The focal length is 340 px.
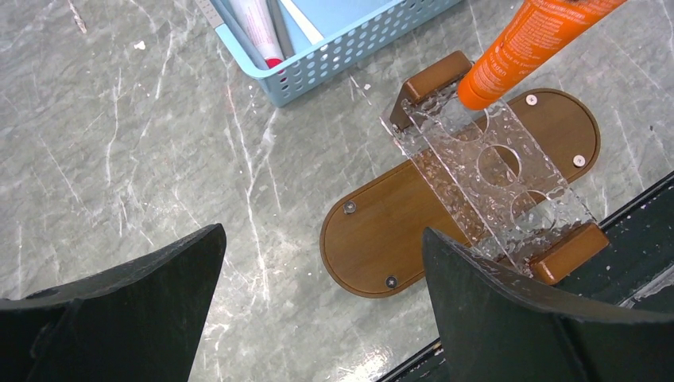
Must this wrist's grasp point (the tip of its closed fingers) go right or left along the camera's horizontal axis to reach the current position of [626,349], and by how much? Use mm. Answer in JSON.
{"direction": "right", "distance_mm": 47}

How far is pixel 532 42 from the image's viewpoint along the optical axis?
0.591ft

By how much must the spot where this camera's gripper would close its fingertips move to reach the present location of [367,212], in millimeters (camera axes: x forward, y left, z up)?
(175, -36, -1)

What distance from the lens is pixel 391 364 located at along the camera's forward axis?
32.4 centimetres

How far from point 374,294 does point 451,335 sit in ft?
0.668

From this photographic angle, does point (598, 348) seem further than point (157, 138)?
No

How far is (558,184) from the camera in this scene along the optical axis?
0.271 meters

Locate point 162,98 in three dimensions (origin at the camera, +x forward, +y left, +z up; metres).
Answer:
(0.372, 0.189, 0.103)

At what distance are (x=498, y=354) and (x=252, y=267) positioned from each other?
288 mm

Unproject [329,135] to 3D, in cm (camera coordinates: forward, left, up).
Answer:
(36.7, 0.7, 6.1)

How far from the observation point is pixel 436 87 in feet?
0.905

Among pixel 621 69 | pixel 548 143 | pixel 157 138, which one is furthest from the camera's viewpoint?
pixel 621 69

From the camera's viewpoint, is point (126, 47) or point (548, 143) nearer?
point (548, 143)

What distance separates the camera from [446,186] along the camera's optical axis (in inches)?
12.78

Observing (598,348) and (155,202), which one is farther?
(155,202)

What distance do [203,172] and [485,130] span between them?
273 mm

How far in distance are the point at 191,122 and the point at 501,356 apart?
0.365 m

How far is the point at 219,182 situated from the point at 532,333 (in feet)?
1.088

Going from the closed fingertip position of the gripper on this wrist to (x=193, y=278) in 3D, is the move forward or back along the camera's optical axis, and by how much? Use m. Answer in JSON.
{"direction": "back", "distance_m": 0.033}

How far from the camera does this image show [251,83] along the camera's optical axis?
37.7cm

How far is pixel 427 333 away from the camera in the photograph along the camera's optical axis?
12.97 inches

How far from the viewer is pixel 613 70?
0.387 metres

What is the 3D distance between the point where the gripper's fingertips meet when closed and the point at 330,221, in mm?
173

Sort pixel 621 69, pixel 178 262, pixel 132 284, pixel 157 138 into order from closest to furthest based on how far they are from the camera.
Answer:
pixel 132 284 → pixel 178 262 → pixel 157 138 → pixel 621 69

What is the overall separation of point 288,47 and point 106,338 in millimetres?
357

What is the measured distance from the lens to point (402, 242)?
0.320 meters

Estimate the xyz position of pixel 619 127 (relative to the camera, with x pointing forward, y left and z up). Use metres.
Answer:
(0.374, -0.312, 0.072)
